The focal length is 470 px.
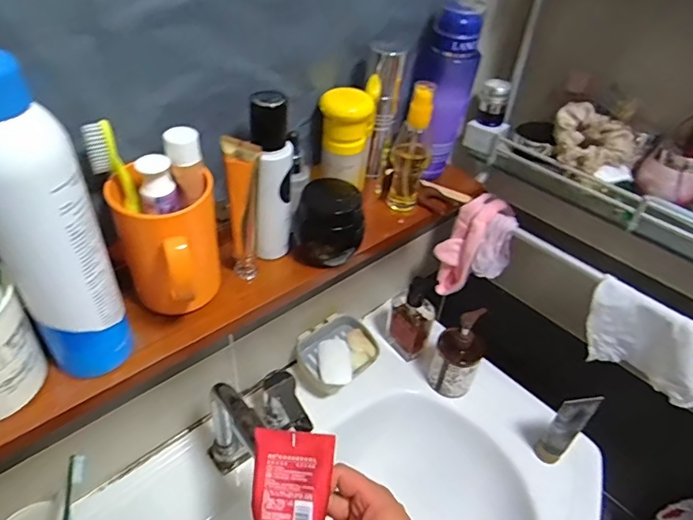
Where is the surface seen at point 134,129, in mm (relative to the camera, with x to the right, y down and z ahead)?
(-165, -102, 354)

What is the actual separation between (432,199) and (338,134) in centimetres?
16.8

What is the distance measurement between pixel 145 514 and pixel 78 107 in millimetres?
542

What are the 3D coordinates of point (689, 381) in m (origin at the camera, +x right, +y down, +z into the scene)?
(0.419, 0.149, 0.606)

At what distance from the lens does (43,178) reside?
0.247 metres

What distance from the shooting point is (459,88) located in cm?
54.8

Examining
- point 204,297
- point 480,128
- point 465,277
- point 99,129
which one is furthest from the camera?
point 465,277

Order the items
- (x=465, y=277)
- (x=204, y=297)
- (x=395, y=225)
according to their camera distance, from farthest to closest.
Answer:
(x=465, y=277), (x=395, y=225), (x=204, y=297)

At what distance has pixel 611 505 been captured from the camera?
1.007 meters

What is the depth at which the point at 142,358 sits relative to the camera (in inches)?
15.01

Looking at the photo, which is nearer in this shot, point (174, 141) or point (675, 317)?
point (174, 141)

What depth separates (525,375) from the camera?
42.61 inches

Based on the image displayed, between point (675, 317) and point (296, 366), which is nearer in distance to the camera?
point (675, 317)

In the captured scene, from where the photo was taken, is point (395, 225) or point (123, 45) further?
point (395, 225)

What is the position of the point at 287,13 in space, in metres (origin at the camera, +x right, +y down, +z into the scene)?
(-0.052, -0.214, 0.402)

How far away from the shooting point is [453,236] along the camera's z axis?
0.778 metres

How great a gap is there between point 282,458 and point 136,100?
0.330 metres

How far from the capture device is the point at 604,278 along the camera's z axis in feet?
2.140

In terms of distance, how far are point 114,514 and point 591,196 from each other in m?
0.739

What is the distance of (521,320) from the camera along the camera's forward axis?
3.463 ft

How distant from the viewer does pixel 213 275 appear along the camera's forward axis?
16.56 inches

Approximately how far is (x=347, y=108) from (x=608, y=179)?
1.250 ft

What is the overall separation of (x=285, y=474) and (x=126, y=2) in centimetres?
39.8
